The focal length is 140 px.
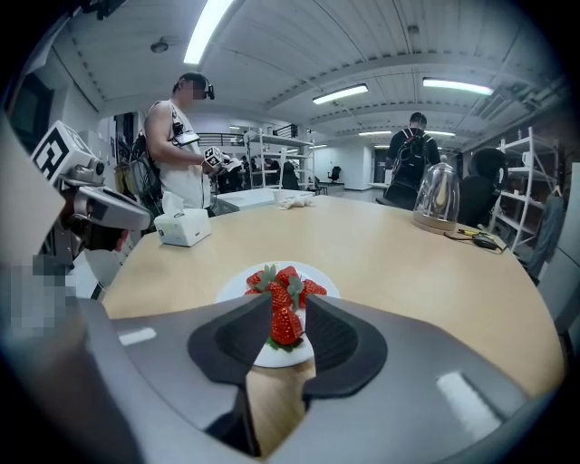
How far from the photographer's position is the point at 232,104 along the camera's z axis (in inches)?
100.22

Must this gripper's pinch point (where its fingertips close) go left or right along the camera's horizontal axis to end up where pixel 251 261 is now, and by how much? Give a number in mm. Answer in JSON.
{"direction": "left", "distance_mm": 66}

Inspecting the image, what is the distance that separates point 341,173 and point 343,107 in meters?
2.649

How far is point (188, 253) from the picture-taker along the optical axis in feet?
0.888

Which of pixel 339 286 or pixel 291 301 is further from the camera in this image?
pixel 339 286

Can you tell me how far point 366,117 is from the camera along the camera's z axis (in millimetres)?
3315

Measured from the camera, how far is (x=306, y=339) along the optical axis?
0.350 ft

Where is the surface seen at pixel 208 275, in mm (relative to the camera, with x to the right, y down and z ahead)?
(-138, 83, 205)

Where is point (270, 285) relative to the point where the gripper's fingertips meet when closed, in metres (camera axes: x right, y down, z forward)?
(-0.015, 0.011, 0.036)

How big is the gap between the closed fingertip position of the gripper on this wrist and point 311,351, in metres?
0.061

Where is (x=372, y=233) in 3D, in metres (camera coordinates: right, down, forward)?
(0.213, 0.016, 0.327)

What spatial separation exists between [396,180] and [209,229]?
1440mm

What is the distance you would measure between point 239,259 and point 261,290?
5.23 inches

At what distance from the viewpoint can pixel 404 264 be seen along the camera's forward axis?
0.202 m

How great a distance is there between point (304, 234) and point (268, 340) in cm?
26.2

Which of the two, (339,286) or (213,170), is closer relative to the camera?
(339,286)

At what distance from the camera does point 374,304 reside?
5.57 inches

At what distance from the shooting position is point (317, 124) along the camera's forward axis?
4.090m

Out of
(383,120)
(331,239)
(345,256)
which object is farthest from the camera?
(383,120)

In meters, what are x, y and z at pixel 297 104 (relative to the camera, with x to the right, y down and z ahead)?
(0.193, -3.313, 2.960)

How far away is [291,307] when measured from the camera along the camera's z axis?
138mm

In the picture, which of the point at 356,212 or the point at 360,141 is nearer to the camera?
the point at 356,212

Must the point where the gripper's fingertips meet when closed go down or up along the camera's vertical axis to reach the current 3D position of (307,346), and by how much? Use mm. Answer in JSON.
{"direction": "down", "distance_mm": 54}

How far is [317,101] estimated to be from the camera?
2.209 meters

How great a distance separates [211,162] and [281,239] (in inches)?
23.77

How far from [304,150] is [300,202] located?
168.05 inches

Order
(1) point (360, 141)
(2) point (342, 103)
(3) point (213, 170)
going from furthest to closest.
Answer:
(1) point (360, 141)
(2) point (342, 103)
(3) point (213, 170)
